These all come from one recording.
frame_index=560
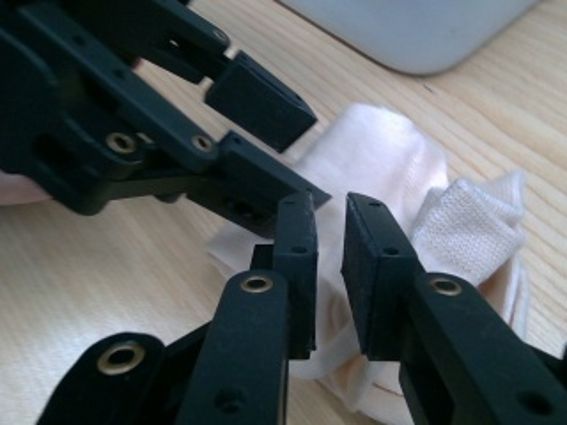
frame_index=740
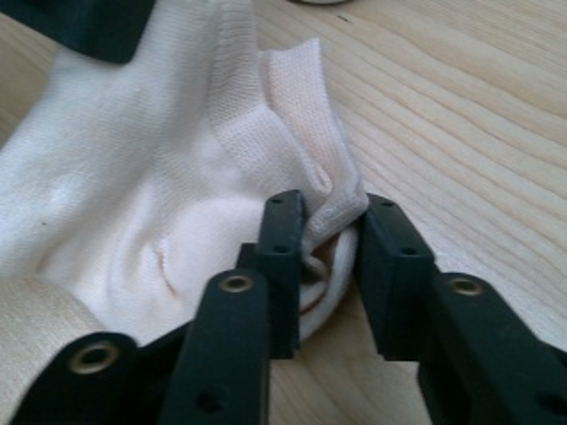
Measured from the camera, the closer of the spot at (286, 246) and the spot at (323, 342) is the spot at (286, 246).
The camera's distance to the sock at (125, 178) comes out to 9.3 centimeters.
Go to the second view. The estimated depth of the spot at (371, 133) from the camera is 13.4 centimeters.
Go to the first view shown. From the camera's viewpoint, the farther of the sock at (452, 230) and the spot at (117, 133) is the sock at (452, 230).
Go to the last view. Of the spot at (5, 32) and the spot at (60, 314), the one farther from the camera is the spot at (5, 32).
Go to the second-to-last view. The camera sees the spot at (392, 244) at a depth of 7.4 centimeters.
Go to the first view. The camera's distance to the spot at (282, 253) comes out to 7.1 centimeters.
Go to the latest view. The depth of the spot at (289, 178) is 10.1 centimeters.
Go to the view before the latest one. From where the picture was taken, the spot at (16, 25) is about 7.6 centimeters away.
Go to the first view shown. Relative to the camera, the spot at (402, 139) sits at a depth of 12.7 centimeters.
